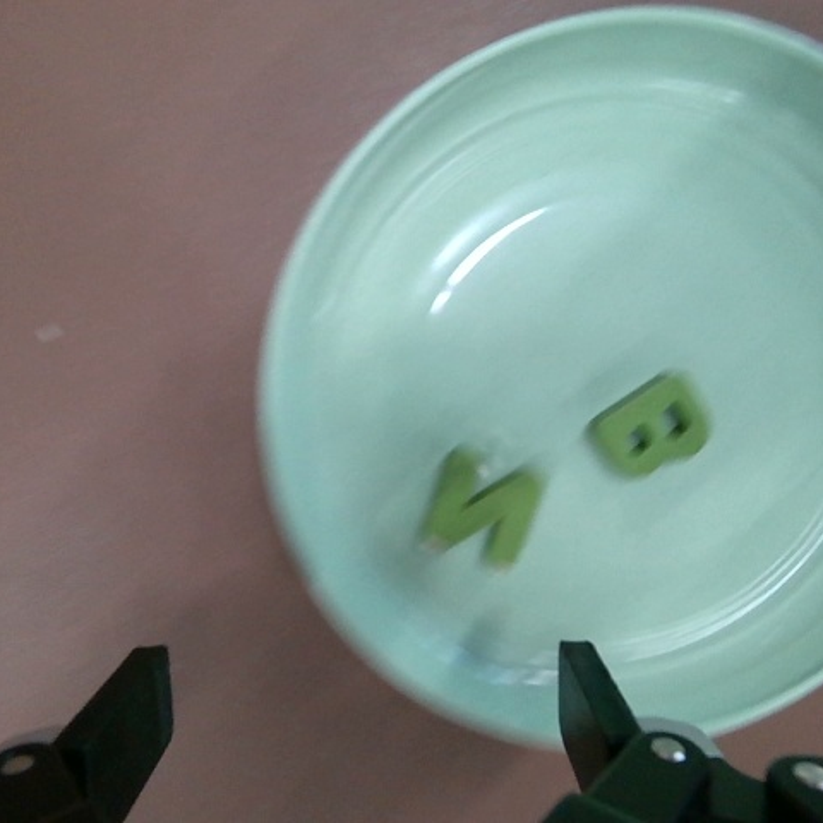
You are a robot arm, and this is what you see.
The gripper is lined up with the green plate at (631, 196) once it moves 0.075 m to the right and 0.118 m up.
Counting only the direction the gripper points, the green plate at (631, 196) is ahead of the jaw tips by 0.038 m.
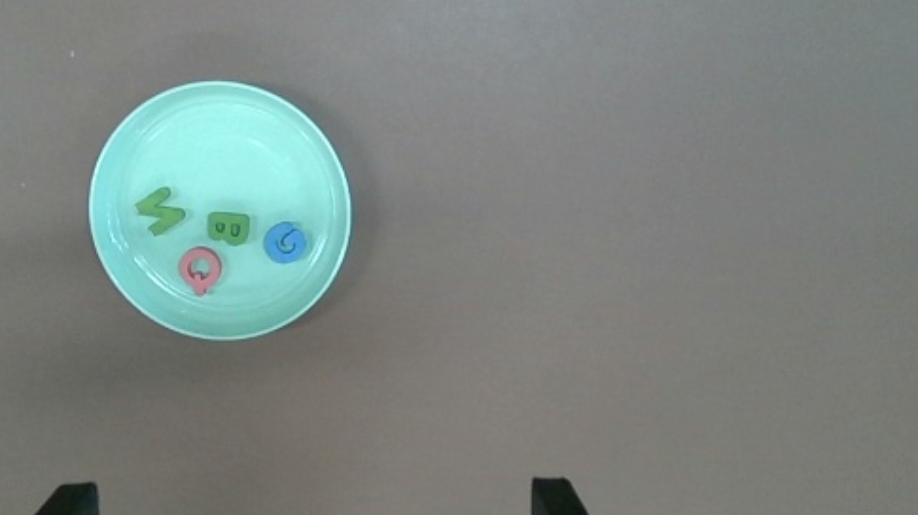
The gripper is lined up with the green plate at (218, 184) once it moves 0.098 m to the left and 0.045 m up.
Counting only the direction the gripper points, the green plate at (218, 184) is ahead of the jaw tips by 0.417 m.
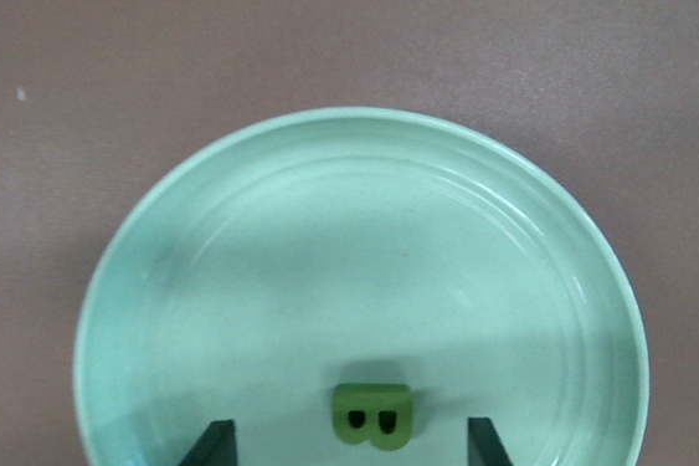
The gripper is lined up with the green plate at (328, 247) once it moves 0.009 m to the left and 0.062 m up.
Counting only the direction the gripper points, the green plate at (328, 247) is ahead of the jaw tips by 0.023 m.
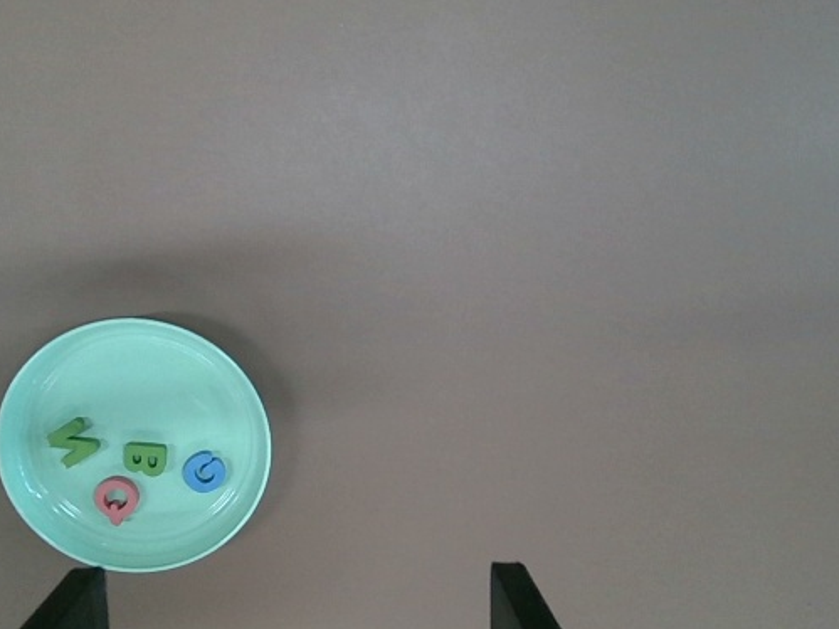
Counting only the direction the gripper points, the plate at (133, 433) is ahead of the jaw tips by 0.331 m.
